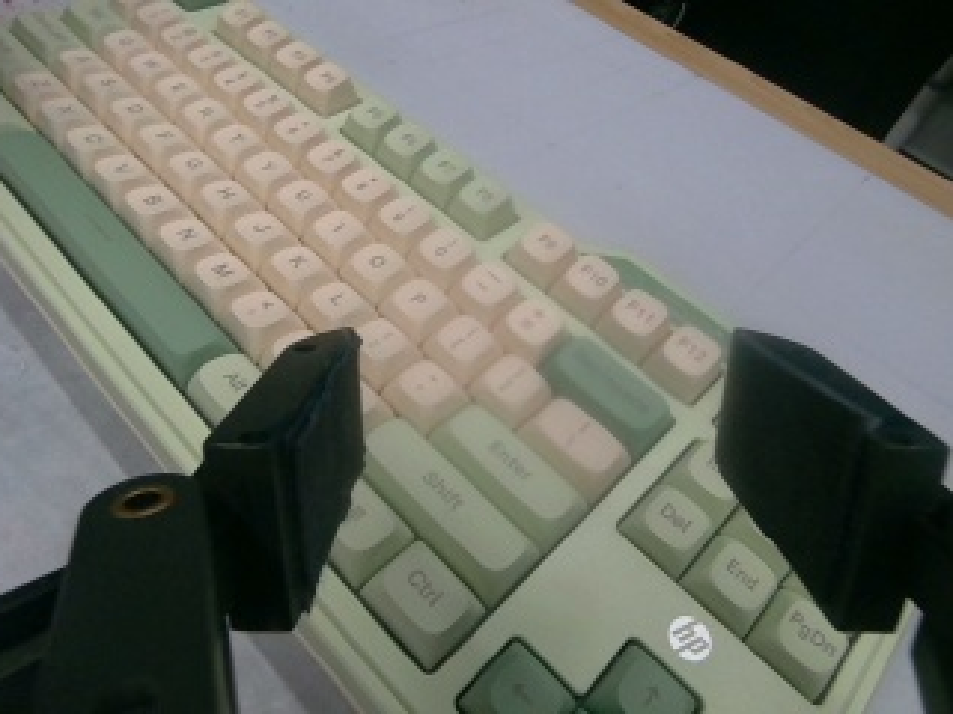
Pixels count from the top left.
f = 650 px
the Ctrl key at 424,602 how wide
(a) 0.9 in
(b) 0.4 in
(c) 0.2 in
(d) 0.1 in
a
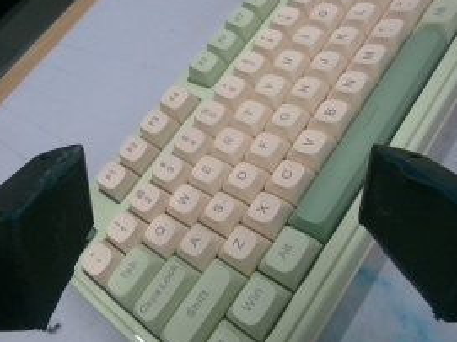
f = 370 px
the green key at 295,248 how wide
0.6 in
